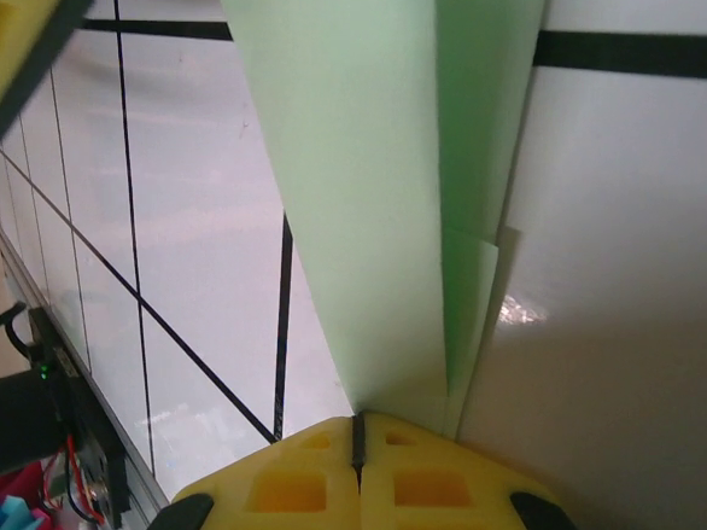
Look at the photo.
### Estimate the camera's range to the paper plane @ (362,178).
Looks like 79 mm.

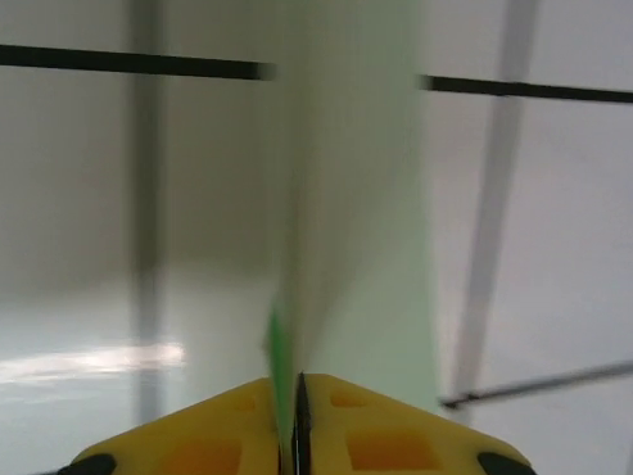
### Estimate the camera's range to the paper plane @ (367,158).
Looks like 134 mm.

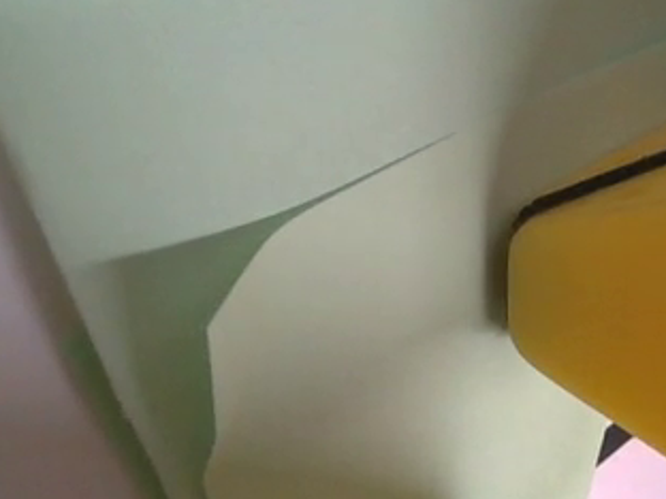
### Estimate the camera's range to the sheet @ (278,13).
Looks like 80 mm.

